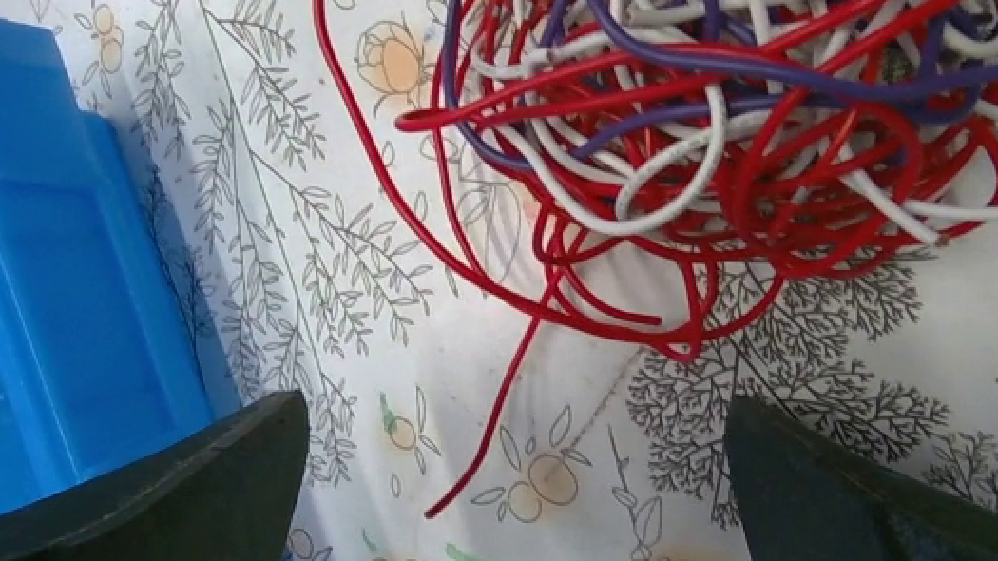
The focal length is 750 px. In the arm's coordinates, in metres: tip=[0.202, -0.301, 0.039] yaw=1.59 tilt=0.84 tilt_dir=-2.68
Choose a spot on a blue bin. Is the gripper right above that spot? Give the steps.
Blue bin: at (65, 377)
Where the gripper would land: (561, 389)
Error right in the picture: about -0.102 m
Error up in the picture: about 0.003 m
Picture right, in the arm's axes = (cos(yaw), sin(yaw)) = (cos(1.59), sin(1.59)) = (-0.019, 1.000)
Picture up, in the arm's axes = (-sin(yaw), cos(yaw)) = (-1.000, -0.019)
Move = error right * picture right + error up * picture up = -0.102 * (-0.019, 1.000) + 0.003 * (-1.000, -0.019) = (-0.001, -0.102) m
New position = tip + move = (0.202, -0.301) + (-0.001, -0.102) = (0.201, -0.403) m
Length of the move = sqrt((-0.001)^2 + (-0.102)^2) = 0.102 m
Lined up (within 0.02 m)? 0.102 >= 0.02, so no
